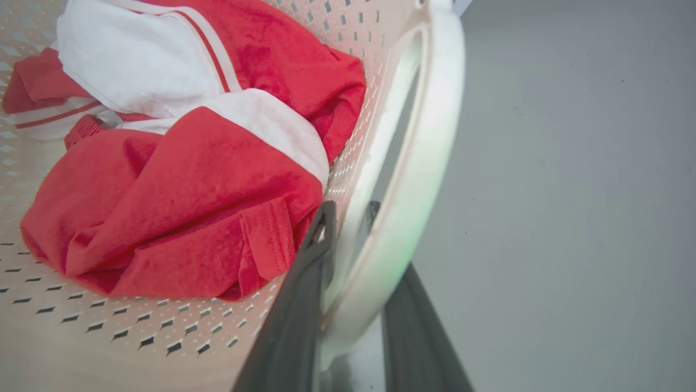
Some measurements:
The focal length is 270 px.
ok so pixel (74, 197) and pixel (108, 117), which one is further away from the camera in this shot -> pixel (108, 117)
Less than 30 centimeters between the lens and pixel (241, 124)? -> yep
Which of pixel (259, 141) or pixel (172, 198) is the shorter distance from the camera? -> pixel (172, 198)
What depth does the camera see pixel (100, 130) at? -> 17.3 centimeters
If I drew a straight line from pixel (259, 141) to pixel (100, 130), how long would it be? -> 10.7 centimeters
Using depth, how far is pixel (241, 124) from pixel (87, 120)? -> 11.5 centimeters
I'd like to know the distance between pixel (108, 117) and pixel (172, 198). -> 9.9 centimeters
